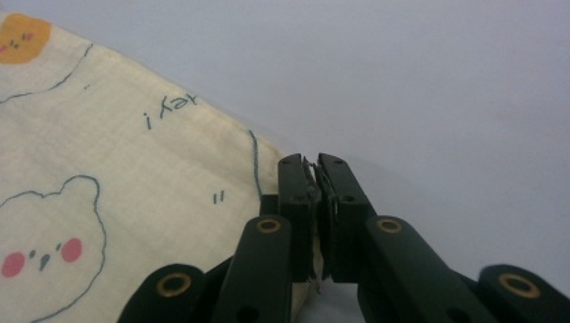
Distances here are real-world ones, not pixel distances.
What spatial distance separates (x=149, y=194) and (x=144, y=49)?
0.271ft

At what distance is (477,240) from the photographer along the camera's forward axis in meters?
0.103

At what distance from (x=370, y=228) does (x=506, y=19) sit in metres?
0.145

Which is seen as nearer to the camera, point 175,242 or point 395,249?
point 395,249

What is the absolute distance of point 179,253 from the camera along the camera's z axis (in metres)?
0.103

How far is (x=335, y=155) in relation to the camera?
4.62 inches

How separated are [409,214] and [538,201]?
0.157 feet

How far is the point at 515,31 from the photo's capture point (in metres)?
0.142

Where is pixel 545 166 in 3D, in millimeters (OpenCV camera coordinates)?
(101, 2, 113)

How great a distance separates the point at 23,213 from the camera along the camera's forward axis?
123 mm

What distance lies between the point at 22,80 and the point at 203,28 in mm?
102

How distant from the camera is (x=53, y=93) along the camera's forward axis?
0.150 metres

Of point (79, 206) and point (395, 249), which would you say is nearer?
point (395, 249)

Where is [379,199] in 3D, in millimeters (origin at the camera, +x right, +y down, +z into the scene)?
(36, 15, 111)

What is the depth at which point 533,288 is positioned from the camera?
0.054 m

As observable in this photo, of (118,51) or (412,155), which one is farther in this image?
(118,51)

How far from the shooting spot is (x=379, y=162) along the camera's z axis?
4.62 inches
